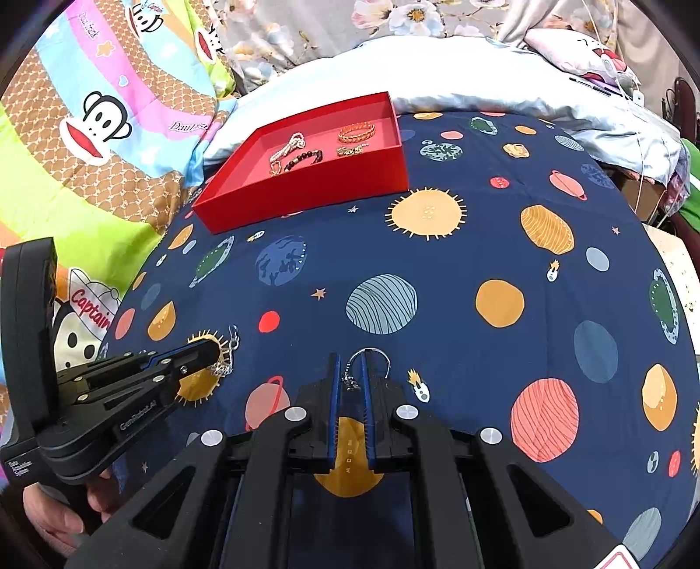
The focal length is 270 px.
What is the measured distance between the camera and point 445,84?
0.35m

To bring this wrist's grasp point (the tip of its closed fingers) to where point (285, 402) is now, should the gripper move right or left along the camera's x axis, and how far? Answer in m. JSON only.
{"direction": "left", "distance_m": 0.044}

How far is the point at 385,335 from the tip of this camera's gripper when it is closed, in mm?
46

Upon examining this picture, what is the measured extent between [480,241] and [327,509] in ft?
0.68

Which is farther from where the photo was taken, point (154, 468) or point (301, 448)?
point (154, 468)

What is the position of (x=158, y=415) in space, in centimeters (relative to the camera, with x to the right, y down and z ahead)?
(-9.3, 5.8, 9.6)

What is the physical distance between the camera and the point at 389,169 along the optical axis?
22.3cm

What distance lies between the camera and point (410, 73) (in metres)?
0.45

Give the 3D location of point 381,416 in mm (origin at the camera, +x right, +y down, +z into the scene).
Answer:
(9, 36, 74)

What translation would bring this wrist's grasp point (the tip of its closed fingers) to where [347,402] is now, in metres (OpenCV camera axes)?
(-0.004, 0.027, 0.021)

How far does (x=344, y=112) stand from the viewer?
371mm

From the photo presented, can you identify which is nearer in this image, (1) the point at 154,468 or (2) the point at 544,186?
(1) the point at 154,468

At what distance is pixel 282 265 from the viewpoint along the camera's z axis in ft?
0.75

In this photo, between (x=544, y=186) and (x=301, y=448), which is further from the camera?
(x=544, y=186)

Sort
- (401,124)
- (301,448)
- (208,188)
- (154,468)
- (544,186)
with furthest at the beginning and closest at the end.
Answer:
(401,124), (208,188), (544,186), (154,468), (301,448)

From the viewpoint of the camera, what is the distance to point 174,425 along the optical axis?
168 millimetres

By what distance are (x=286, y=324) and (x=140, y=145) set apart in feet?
2.02

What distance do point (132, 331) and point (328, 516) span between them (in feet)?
1.00

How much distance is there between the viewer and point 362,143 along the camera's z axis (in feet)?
1.10

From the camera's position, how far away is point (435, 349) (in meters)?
0.15

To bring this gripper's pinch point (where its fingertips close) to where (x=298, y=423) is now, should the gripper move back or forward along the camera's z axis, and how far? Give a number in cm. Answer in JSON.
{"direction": "back", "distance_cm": 6.1}

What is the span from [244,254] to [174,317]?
0.332 ft

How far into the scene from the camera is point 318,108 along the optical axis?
368mm

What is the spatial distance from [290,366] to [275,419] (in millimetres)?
109

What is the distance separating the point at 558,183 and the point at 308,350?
0.947ft

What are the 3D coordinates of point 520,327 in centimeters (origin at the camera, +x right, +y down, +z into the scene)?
(10.5, 2.0, 14.4)

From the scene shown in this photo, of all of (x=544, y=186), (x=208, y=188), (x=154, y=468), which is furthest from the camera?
(x=208, y=188)
